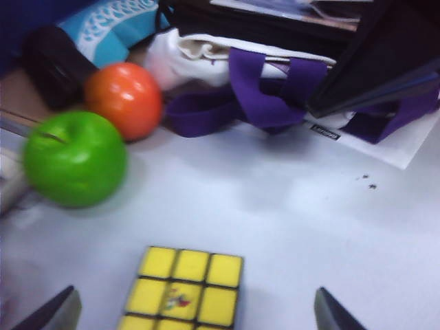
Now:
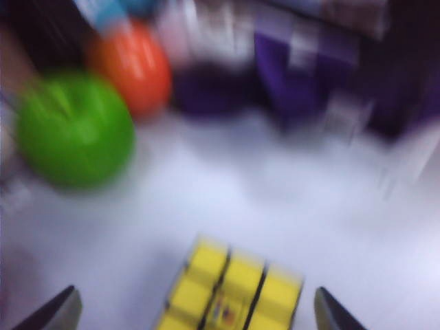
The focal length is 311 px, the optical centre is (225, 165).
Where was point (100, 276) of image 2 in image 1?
[94, 283]
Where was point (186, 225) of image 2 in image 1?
[174, 233]
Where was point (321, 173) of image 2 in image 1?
[305, 177]
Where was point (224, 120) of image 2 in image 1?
[214, 133]
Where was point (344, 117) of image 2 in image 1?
[331, 120]
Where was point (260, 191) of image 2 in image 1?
[245, 198]
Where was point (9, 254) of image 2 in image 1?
[18, 266]
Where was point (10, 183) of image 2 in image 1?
[21, 205]
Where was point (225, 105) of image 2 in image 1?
[214, 119]
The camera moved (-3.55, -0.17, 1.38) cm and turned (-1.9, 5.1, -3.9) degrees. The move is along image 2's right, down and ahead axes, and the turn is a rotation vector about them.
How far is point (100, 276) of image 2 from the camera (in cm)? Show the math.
Match in image 1: (94, 283)
Lens distortion: small
Without the rotation = (94, 283) rotated by (1.9, -5.1, 3.9) degrees = (54, 266)
Parallax in x = 54 - 100 = -46 px
Pixels from centre = 54 - 225 = -171 px
Depth = (focal length * move right - pixels from centre * move ahead) / parallax = (311 * (-3.55) - (-171) * 1.38) / (-46) = (-1104.05 - (-235.98)) / (-46) = -868.07 / (-46) = 18.9 cm
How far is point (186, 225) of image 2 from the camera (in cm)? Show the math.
Match in image 1: (174, 233)
Lens distortion: small
Without the rotation = (174, 233) rotated by (1.9, -5.1, 3.9) degrees = (141, 219)
Parallax in x = 141 - 186 = -45 px
Pixels from centre = 141 - 225 = -84 px
Depth = (focal length * move right - pixels from centre * move ahead) / parallax = (311 * (-3.55) - (-84) * 1.38) / (-45) = (-1104.05 - (-115.92)) / (-45) = -988.13 / (-45) = 22.0 cm
